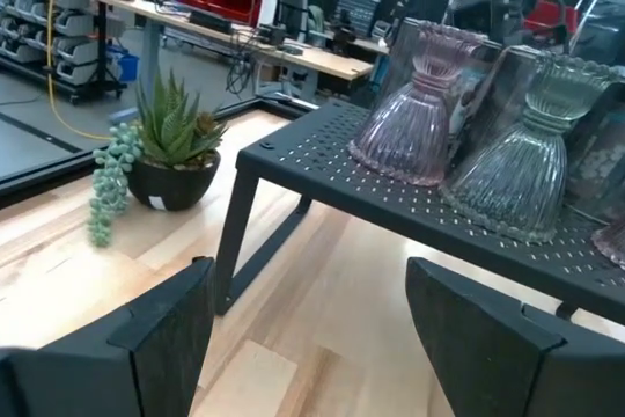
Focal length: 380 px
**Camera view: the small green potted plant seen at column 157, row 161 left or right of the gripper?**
Hmm, left.

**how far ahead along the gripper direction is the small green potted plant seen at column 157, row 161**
Approximately 25.4 cm.

